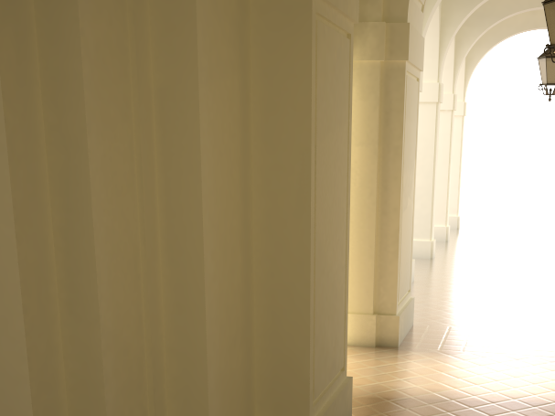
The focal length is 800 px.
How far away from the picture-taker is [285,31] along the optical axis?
238 inches

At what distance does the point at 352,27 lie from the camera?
23.8ft

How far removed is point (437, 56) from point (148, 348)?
1504cm

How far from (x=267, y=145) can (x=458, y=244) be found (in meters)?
17.0

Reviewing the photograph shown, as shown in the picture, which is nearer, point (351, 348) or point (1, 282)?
point (1, 282)

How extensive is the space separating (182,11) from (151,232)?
4.35 ft

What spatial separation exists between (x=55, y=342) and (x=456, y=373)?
18.8 feet

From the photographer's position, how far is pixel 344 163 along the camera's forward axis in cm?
712

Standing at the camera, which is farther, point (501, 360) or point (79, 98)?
point (501, 360)

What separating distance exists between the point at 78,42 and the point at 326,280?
9.48 ft

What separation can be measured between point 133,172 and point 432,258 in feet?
49.2

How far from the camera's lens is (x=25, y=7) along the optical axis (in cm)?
455

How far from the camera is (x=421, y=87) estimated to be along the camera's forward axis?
51.0 feet

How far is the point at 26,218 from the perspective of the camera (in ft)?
14.7

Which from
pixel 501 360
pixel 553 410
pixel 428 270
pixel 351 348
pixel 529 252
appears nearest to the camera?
pixel 553 410

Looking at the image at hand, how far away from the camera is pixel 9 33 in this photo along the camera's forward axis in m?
4.41

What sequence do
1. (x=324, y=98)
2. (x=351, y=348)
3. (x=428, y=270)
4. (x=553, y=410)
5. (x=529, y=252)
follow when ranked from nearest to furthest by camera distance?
(x=324, y=98)
(x=553, y=410)
(x=351, y=348)
(x=428, y=270)
(x=529, y=252)

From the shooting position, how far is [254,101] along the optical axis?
242 inches

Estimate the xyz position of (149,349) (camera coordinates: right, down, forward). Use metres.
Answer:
(-0.84, 0.91, 5.21)

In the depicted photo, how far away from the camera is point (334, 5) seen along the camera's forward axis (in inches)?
255

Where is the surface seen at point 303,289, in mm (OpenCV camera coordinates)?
(192, 612, 6135)

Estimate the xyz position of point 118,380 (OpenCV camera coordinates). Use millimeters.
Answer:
(-976, 1043, 4861)

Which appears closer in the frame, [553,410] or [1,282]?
[1,282]
